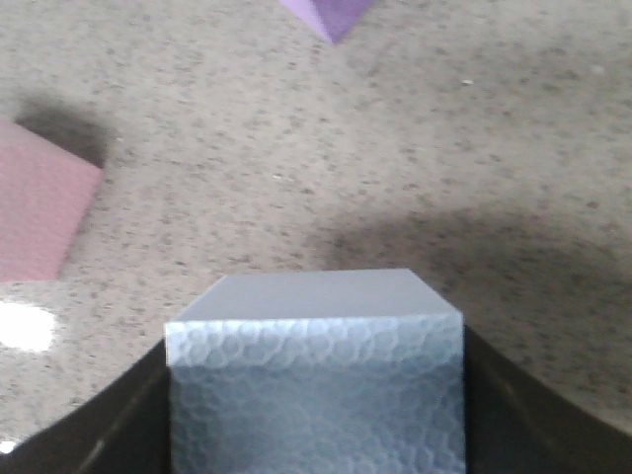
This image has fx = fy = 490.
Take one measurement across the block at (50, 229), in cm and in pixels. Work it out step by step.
Real size ≈ 6.3 cm
Opposite edges: (50, 143), (50, 277)
Apparent size = 277 - 143 = 134 px
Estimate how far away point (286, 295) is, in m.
0.122
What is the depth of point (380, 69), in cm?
20.6
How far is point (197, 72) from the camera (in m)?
0.226
